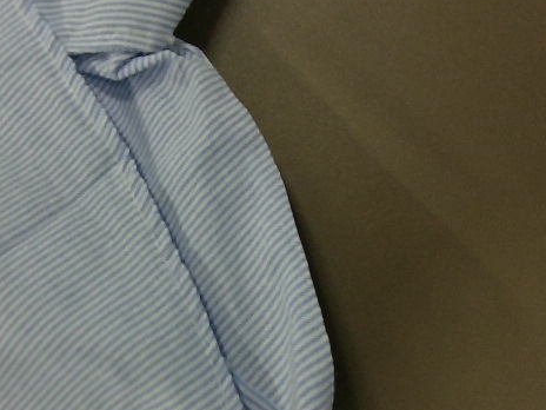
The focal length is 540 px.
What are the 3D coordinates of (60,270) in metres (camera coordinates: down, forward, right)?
(0.024, 0.194, -0.077)

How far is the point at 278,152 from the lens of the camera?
198 millimetres

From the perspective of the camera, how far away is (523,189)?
7.42 inches

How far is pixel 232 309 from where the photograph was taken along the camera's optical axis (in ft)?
0.605

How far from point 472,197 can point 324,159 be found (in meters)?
0.053

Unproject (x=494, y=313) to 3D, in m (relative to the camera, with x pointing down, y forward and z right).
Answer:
(0.037, 0.188, 0.076)

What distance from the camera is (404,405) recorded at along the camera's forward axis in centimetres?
19.1

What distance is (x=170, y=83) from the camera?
0.630 ft

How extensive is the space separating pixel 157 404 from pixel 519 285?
0.130 metres

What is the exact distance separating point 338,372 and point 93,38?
14.7cm

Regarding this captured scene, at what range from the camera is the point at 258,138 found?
19.0cm

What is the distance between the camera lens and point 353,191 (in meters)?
0.195

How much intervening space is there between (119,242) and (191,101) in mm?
56

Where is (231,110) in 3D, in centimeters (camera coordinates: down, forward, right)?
(-3.3, 18.9, -1.5)

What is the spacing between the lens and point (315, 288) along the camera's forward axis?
19.5 centimetres

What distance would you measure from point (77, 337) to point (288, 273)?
0.260 feet

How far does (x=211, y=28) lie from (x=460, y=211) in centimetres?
11.1

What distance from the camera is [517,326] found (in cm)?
18.7
